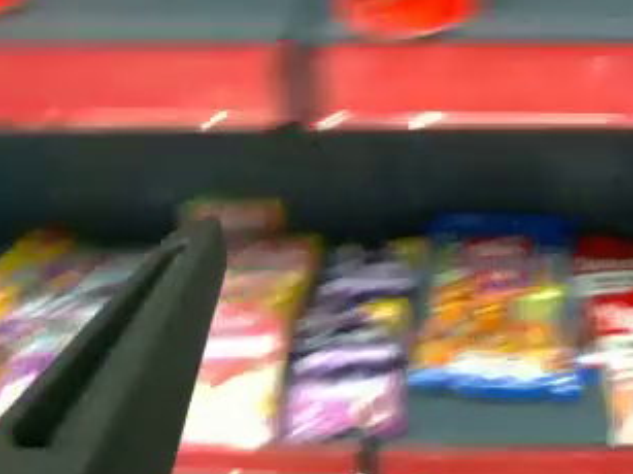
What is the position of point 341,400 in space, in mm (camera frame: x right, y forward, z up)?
(25, 655, -158)

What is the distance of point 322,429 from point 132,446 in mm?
574

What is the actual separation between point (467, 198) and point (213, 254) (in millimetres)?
687

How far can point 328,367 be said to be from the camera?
0.69 m

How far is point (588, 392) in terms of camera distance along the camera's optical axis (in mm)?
625

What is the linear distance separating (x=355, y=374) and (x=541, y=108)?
400 millimetres

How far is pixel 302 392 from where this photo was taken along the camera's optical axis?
0.67 metres

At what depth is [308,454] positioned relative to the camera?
2.126ft

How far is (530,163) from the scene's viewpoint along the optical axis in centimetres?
73.7

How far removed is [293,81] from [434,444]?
397 mm

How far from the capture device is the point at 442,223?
771mm

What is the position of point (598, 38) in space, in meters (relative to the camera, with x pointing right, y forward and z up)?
(0.139, 0.321, 0.098)

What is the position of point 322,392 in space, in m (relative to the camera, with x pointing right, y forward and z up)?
(0.008, 0.667, -0.152)

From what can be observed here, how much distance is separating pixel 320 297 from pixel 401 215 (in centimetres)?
14.4

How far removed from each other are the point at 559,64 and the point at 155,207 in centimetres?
63.0

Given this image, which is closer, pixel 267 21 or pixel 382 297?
pixel 267 21

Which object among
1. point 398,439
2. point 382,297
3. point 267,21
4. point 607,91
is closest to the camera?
point 607,91

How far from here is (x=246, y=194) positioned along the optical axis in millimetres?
836

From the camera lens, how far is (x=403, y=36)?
1.118 feet

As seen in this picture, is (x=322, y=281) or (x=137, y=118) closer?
(x=137, y=118)

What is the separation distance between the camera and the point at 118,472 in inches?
3.40

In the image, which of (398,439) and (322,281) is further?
(322,281)

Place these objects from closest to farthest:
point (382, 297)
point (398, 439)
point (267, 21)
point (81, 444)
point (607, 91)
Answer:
point (81, 444)
point (607, 91)
point (267, 21)
point (398, 439)
point (382, 297)
